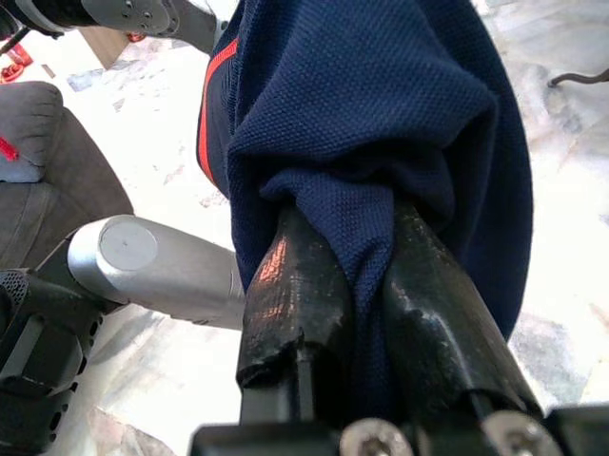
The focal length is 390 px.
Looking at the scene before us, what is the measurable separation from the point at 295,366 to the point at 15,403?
274 mm

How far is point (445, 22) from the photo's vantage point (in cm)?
7.5

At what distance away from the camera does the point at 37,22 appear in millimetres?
296

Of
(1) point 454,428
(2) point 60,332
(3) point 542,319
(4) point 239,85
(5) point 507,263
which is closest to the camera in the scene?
(1) point 454,428

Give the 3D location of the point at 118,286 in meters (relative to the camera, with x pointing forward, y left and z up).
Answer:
(0.321, 0.157, -0.052)

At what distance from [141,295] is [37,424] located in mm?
112

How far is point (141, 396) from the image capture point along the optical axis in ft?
3.052

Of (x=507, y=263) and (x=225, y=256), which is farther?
(x=225, y=256)

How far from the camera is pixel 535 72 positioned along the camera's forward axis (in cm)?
115.7

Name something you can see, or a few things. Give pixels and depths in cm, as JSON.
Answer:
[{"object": "navy garment", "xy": [381, 105], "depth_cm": 6.3}]

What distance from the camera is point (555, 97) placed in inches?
41.66

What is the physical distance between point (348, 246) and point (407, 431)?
1.34 inches

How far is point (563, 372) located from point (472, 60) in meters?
0.848

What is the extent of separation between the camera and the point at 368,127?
6.3 cm

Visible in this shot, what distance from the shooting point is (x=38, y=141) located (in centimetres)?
89.3

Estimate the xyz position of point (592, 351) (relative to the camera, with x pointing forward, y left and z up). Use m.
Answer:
(0.734, -0.550, -0.242)

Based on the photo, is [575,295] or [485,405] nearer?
[485,405]

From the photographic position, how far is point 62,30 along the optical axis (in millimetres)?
314
